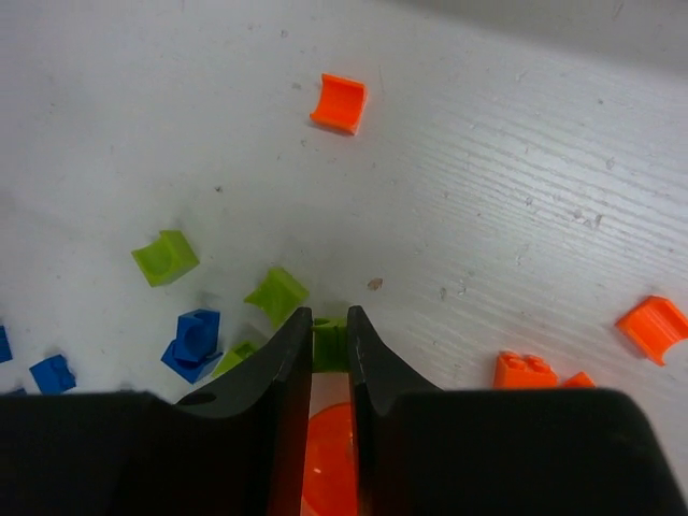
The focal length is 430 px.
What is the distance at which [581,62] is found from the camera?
14.0 centimetres

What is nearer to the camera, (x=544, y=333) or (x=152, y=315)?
(x=544, y=333)

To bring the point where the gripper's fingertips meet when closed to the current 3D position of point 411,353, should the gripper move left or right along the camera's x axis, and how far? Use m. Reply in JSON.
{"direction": "right", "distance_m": 0.029}

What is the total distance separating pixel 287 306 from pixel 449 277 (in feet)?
0.196

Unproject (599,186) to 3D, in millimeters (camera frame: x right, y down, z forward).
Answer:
(85, -25, 142)

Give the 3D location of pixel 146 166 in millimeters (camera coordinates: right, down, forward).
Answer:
(-80, -38, 169)

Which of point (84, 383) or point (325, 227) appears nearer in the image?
point (325, 227)

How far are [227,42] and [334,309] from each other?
109 mm

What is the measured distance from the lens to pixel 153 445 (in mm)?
34

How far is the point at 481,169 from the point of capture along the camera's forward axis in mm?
148

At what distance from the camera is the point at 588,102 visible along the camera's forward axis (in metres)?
0.141

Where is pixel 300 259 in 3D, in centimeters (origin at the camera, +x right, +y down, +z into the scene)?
(-1.7, -0.1, 16.1)

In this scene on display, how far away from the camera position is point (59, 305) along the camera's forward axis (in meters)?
0.180

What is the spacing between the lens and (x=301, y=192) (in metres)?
0.159

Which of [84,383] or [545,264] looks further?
[84,383]

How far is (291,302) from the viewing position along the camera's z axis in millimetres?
156

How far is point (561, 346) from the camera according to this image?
148 mm

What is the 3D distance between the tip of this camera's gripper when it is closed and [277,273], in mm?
26

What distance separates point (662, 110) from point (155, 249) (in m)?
0.184

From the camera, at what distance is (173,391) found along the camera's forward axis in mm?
174

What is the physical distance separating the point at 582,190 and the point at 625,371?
6.4 cm

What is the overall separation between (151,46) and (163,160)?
4.5 centimetres

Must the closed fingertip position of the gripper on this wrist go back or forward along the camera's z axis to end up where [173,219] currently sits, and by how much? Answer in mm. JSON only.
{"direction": "forward", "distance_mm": 19}

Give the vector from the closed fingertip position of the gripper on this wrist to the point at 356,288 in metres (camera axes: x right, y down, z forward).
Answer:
(0.009, -0.009, 0.009)

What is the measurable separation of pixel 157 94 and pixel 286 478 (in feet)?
0.498
